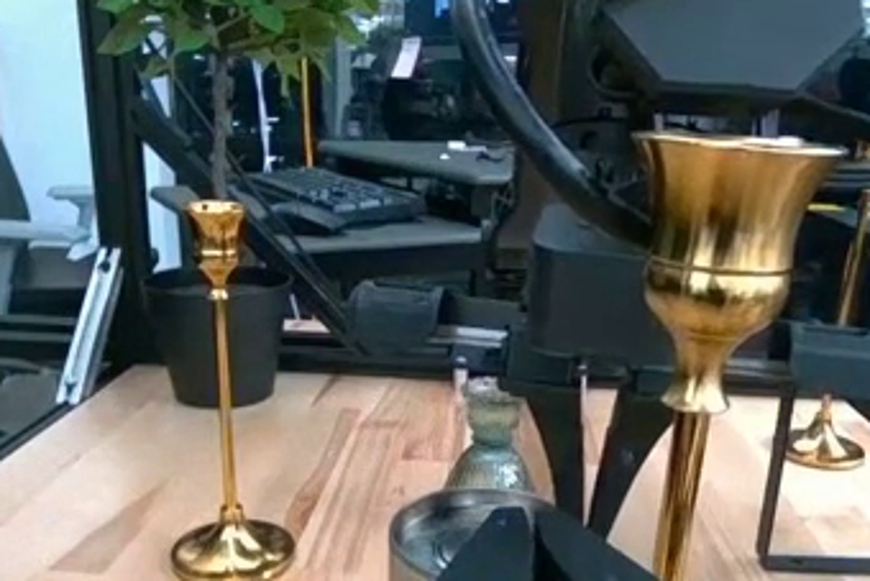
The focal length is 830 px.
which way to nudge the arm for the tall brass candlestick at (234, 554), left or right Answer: My answer: left.
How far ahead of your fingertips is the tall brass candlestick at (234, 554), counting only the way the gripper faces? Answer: The tall brass candlestick at (234, 554): 0.297 m.
